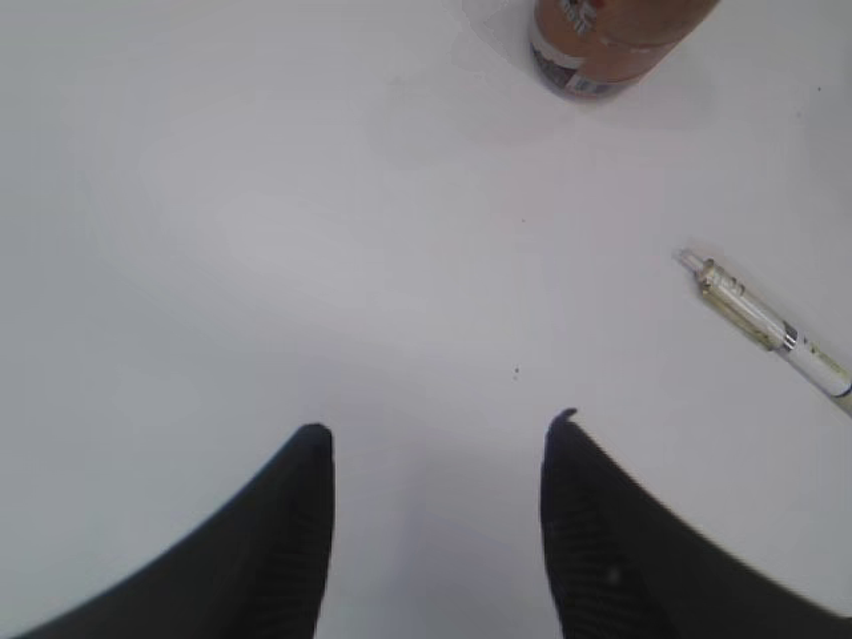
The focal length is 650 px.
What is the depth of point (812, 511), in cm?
29.6
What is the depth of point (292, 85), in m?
0.284
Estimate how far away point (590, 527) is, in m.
0.091
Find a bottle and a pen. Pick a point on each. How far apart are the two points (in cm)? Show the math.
Bottle: pixel (595, 47), depth: about 24.5 cm
Pen: pixel (752, 316), depth: about 28.9 cm
Offset across the image: about 12.9 cm
Depth offset = 28.9 - 24.5 = 4.4 cm
Distance = sqrt(offset across the image^2 + depth offset^2) = sqrt(12.9^2 + 4.4^2) = 13.6 cm
